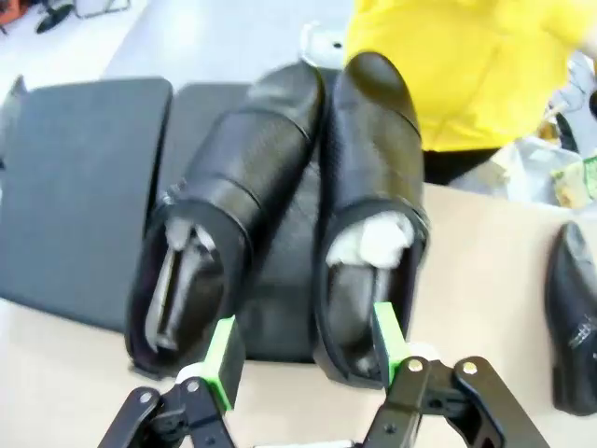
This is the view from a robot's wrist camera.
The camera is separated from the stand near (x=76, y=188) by 11 inches.
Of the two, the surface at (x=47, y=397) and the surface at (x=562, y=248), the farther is the surface at (x=562, y=248).
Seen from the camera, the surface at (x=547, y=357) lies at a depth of 14 inches.
